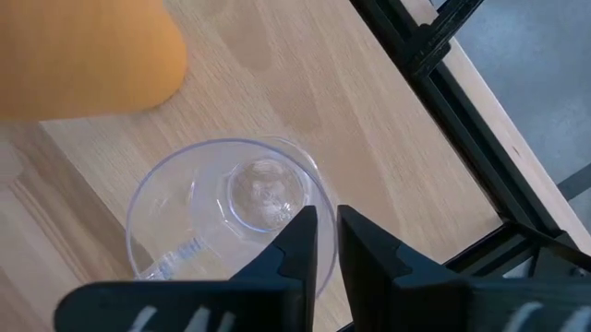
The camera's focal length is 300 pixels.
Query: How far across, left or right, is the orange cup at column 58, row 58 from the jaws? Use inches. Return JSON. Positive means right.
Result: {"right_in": -3.1}
